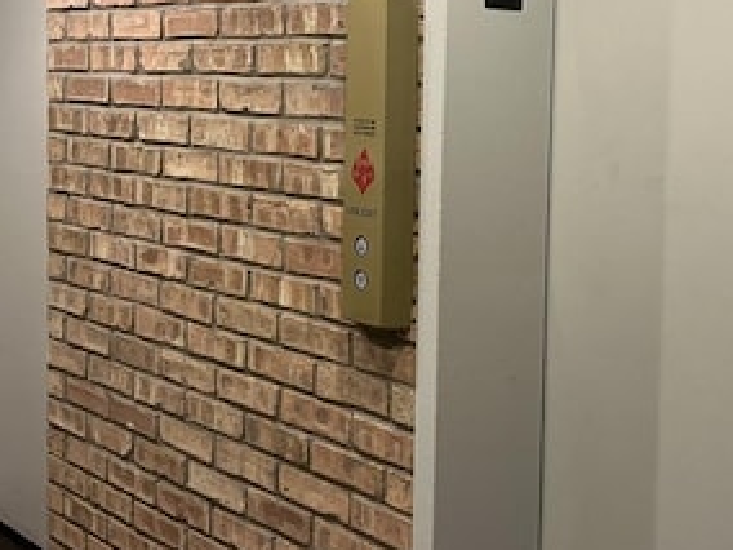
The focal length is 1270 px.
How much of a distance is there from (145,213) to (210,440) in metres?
0.52

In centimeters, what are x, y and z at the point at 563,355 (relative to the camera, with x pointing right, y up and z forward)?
(34, -13, 217)

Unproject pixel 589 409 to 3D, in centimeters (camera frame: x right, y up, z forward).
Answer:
(37, -22, 213)

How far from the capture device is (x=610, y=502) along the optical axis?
212 centimetres

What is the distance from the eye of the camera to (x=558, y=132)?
2.13 m

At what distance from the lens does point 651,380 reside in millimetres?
2026

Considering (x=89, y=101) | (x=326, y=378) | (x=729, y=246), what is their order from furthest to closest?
(x=89, y=101) → (x=326, y=378) → (x=729, y=246)

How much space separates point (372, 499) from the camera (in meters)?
2.24

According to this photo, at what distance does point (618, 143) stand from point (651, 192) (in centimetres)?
10

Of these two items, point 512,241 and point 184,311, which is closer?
point 512,241

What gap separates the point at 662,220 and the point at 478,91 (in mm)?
355

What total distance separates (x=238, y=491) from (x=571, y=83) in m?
1.07

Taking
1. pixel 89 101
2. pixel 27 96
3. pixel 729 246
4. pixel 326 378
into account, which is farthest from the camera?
pixel 27 96

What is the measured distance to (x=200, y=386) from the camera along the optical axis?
268 centimetres

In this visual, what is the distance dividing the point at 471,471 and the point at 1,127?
2307 millimetres

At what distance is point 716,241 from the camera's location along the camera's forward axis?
1.90 m

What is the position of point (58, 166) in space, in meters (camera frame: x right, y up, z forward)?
(-0.75, 0.27, 3.12)

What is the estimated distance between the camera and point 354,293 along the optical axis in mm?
2167

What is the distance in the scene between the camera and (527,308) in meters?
2.16

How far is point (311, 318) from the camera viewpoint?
2.34 m

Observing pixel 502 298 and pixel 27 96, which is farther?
pixel 27 96

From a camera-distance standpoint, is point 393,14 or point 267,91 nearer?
point 393,14

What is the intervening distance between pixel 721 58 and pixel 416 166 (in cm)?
52
